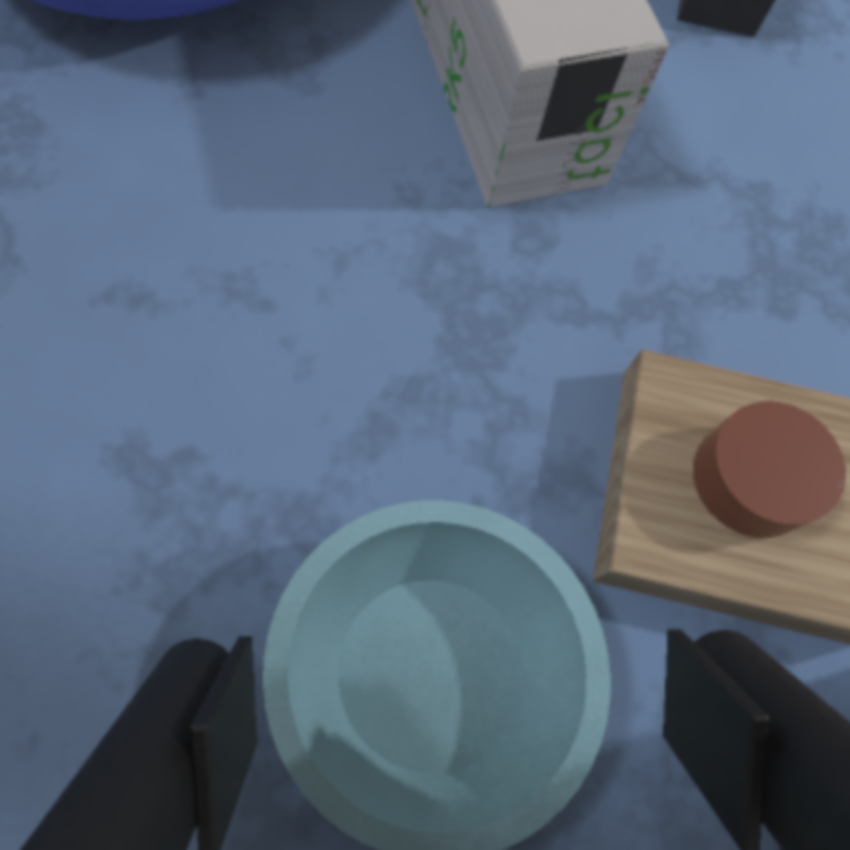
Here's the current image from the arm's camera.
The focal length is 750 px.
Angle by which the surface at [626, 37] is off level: 2°
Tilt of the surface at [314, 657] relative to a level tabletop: 57°
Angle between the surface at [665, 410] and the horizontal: 0°
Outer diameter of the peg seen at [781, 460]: 2.8 cm
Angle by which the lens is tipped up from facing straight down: 23°
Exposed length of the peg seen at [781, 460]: 1.2 cm
